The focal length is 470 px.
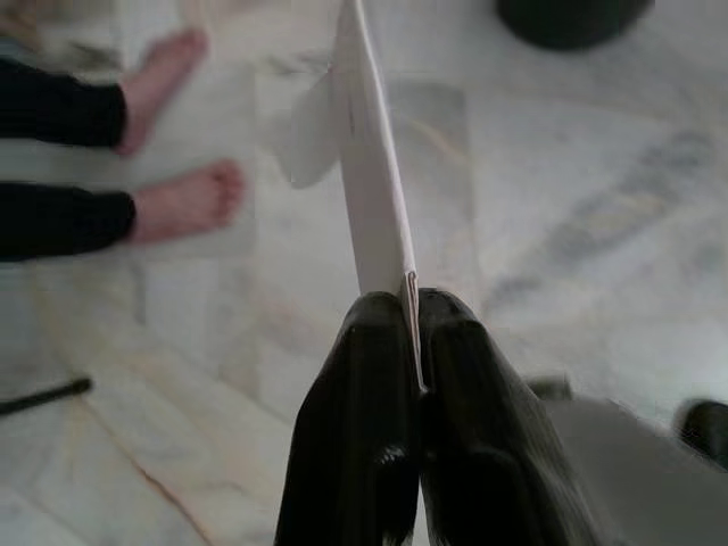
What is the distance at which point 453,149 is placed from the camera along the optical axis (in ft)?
2.257

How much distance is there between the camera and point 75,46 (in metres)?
0.846

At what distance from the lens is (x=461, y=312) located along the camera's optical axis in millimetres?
79

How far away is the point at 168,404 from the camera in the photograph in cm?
77.4

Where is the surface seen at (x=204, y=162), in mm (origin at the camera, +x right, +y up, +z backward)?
(-281, 193, -797)

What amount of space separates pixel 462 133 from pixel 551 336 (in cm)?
32.1

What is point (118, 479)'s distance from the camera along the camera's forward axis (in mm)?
786

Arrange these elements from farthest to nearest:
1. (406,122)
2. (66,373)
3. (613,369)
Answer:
(66,373) → (406,122) → (613,369)

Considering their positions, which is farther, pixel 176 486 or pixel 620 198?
pixel 176 486

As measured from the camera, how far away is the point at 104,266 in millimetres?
834

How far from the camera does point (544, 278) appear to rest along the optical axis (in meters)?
0.634

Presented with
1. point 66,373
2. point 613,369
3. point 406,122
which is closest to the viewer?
point 613,369

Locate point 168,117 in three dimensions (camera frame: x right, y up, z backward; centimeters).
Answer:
(-35.2, 27.8, -81.6)

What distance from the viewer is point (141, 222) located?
0.758m

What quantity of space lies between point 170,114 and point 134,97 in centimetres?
6.4

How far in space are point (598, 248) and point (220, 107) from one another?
2.129 feet

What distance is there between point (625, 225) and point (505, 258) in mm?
166

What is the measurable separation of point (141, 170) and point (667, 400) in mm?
896

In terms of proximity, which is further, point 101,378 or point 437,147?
point 101,378

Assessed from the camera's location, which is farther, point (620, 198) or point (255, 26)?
point (255, 26)

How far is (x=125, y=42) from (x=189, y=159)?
259mm

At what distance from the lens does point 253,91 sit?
78.6 cm

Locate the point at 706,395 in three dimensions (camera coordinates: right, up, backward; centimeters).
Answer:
(43.4, -15.5, -58.3)
